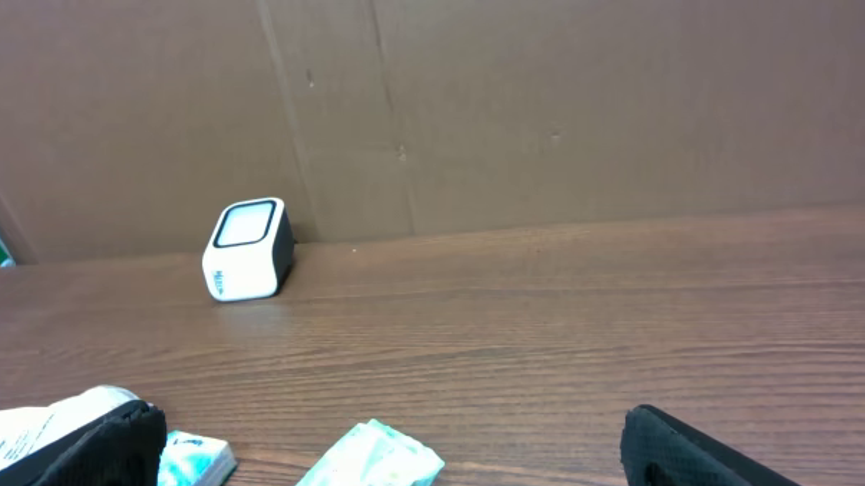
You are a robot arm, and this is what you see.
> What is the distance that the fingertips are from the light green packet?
Distance from the fingertips to the light green packet: 19.6 cm.
